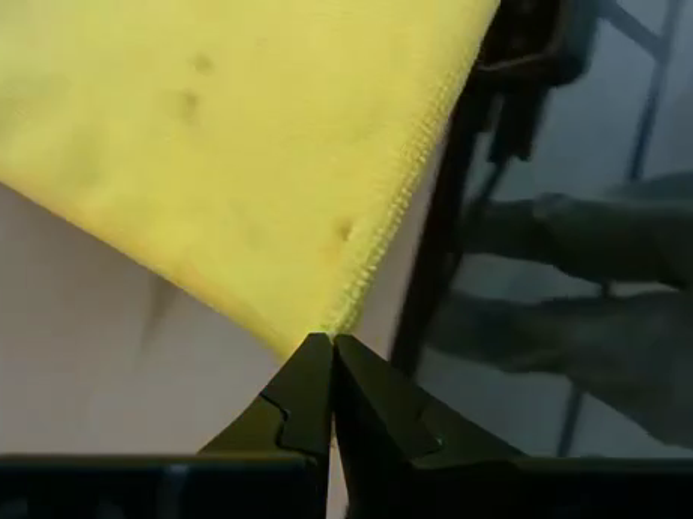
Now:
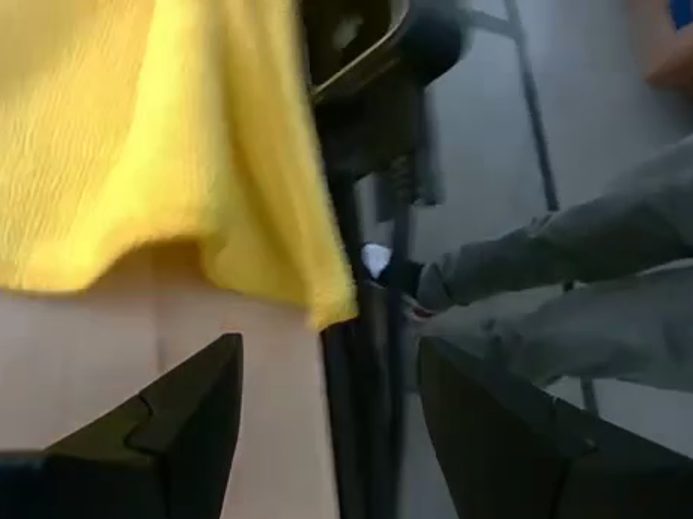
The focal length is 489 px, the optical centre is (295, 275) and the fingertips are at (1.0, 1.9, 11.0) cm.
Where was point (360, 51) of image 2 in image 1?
[521, 55]
